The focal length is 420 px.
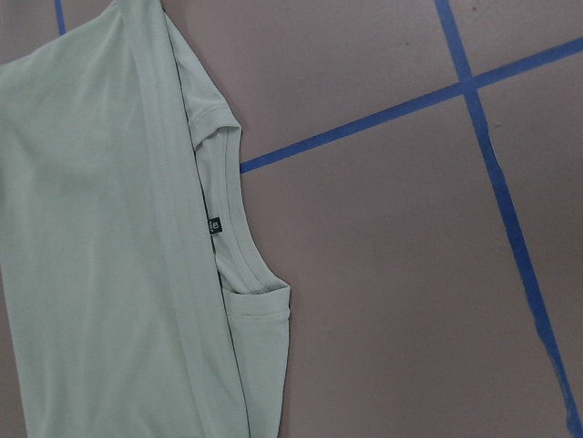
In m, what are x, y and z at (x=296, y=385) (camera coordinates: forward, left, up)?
(0.363, -0.003, -0.144)

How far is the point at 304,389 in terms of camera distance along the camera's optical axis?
1.181 feet

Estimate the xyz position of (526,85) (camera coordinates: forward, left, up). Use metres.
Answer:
(0.313, -0.175, 0.098)

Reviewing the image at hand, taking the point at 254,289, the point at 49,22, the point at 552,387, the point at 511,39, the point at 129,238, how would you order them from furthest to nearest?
the point at 49,22 > the point at 129,238 > the point at 254,289 > the point at 511,39 > the point at 552,387

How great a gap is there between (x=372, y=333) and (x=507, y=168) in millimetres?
165

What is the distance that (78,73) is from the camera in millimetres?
472

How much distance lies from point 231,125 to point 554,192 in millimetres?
270

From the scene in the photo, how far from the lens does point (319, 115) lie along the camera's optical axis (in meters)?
0.37

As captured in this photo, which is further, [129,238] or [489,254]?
[129,238]

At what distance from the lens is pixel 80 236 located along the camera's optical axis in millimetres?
455

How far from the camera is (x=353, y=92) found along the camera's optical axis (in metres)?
0.36

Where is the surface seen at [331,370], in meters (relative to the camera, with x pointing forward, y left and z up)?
(0.352, -0.032, -0.128)

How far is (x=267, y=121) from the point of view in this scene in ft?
1.27

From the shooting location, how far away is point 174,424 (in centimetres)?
40.0

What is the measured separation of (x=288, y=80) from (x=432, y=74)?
4.89 inches

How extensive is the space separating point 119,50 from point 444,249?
388 mm

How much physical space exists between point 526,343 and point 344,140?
0.679 ft

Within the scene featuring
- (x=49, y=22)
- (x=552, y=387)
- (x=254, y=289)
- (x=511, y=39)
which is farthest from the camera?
(x=49, y=22)

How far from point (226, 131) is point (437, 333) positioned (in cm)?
25.5

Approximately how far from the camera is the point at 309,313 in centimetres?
36.2

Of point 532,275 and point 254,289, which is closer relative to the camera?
point 532,275

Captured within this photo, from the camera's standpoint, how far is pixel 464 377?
0.32m

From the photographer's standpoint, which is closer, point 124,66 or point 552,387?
point 552,387
